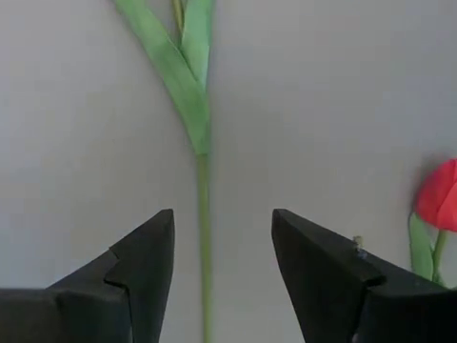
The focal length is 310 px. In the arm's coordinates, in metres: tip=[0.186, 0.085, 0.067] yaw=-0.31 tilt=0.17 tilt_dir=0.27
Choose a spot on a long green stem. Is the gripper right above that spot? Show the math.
Long green stem: pixel (202, 239)
Spot straight below the gripper: (193, 175)
Offset right in the image ≈ 0.005 m
Offset up in the image ≈ -0.042 m
Image right, in the arm's axes = (cos(yaw), sin(yaw)) = (cos(-0.31), sin(-0.31)) = (0.952, -0.305)
Image up, in the arm's axes = (-sin(yaw), cos(yaw)) = (0.305, 0.952)
Move = offset right × image right + offset up × image up = 0.005 × (0.952, -0.305) + (-0.042) × (0.305, 0.952) = (-0.008, -0.042) m
Goal = tip + move = (0.186, 0.085) + (-0.008, -0.042) = (0.178, 0.043) m
Length of the move = √((-0.008)² + (-0.042)²) = 0.043 m
Lined up (within 0.02 m)? 0.043 ≥ 0.02, so no
